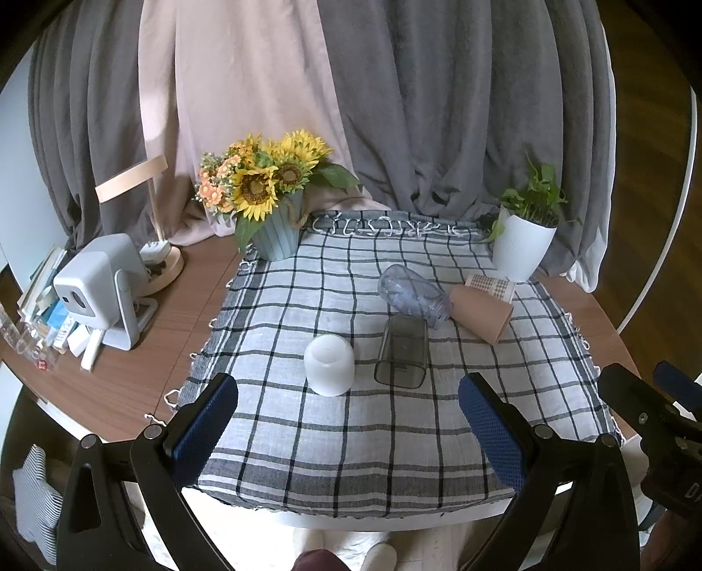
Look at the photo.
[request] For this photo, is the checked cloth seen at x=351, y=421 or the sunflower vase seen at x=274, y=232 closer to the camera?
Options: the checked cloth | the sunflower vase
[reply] the checked cloth
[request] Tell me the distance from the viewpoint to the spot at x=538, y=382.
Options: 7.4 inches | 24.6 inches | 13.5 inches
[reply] 13.5 inches
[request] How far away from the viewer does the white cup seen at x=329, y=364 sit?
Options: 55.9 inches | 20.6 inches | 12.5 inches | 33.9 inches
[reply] 12.5 inches
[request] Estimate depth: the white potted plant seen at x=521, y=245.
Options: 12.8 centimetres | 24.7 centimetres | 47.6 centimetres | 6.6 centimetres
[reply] 47.6 centimetres
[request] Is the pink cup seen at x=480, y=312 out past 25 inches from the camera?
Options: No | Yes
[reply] No
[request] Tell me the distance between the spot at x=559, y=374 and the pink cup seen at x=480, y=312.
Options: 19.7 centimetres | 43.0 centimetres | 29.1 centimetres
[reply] 19.7 centimetres
